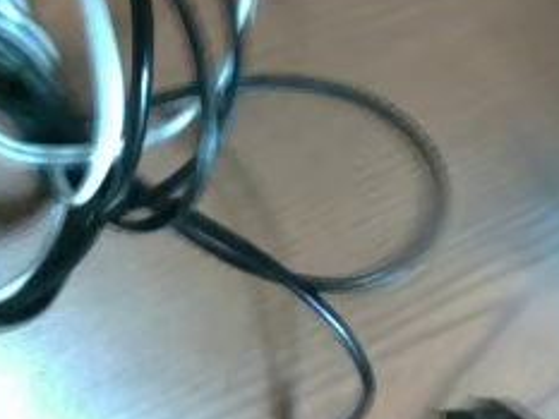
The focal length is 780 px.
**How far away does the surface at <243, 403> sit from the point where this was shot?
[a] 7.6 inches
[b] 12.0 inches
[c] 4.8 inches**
[b]

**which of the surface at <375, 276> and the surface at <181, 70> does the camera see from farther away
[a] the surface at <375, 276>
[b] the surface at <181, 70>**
[a]

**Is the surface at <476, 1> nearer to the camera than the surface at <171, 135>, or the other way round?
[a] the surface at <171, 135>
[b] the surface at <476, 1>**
[a]

